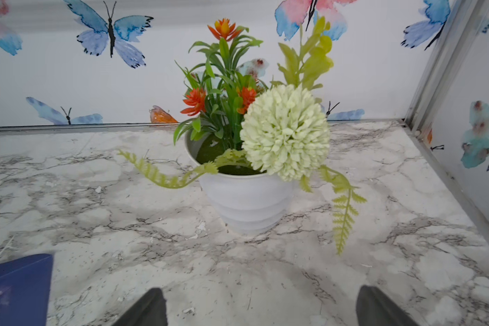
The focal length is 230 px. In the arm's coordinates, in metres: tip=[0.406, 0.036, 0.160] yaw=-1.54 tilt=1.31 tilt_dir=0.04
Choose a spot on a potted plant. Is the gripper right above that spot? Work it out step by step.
Potted plant: pixel (247, 201)
Going straight down, the gripper lands: below the picture
Offset right in the picture ≈ -0.013 m
Offset up in the picture ≈ 0.106 m
Picture right, in the arm's axes = (cos(yaw), sin(yaw)) = (cos(-1.54), sin(-1.54)) = (0.031, -1.000)
Picture up, in the arm's axes = (-sin(yaw), cos(yaw)) = (1.000, 0.031)
Move = offset right * picture right + offset up * picture up = -0.013 * (0.031, -1.000) + 0.106 * (1.000, 0.031) = (0.106, 0.016) m
Target = tip + move = (0.406, 0.036) + (0.106, 0.016) = (0.512, 0.052) m
Length of the move = sqrt(0.106^2 + 0.016^2) = 0.107 m
Lined up (within 0.02 m)? 0.107 >= 0.02, so no
